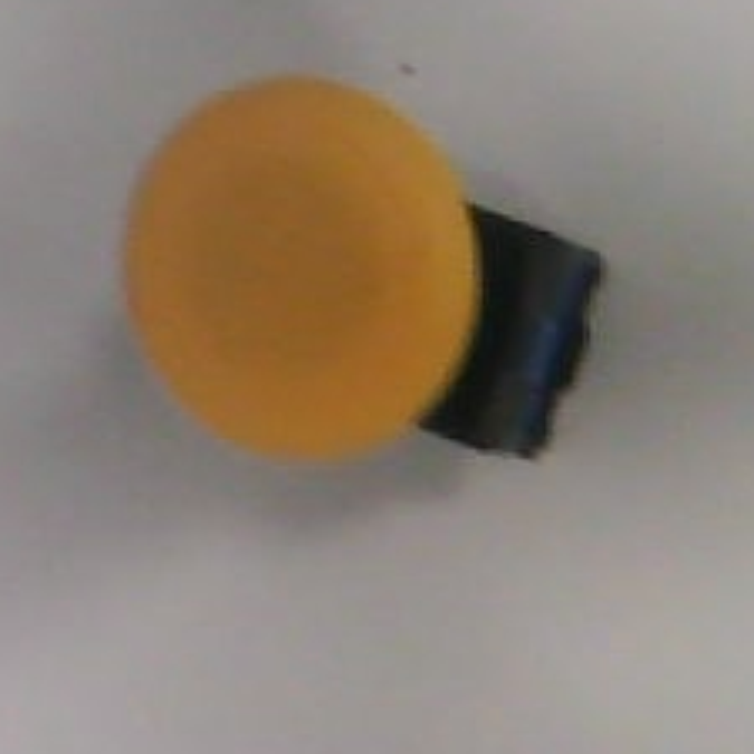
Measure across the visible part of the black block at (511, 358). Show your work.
Physical span ~ 2.9 cm
Edge pixels: (490, 449), (541, 230)
Span in pixels = sqrt((541 - 490)**2 + (449 - 230)**2) = 225 px
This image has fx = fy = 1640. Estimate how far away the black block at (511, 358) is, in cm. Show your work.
Distance = focal length * physical span / span in pixels = 1640 * 2.9 / 225 = 21.1 cm
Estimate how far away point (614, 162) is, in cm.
23.7
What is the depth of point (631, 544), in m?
0.239
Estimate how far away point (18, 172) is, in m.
0.253
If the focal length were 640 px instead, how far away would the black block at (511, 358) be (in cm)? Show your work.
Distance = focal length * physical span / span in pixels = 640 * 2.9 / 225 = 8.2 cm
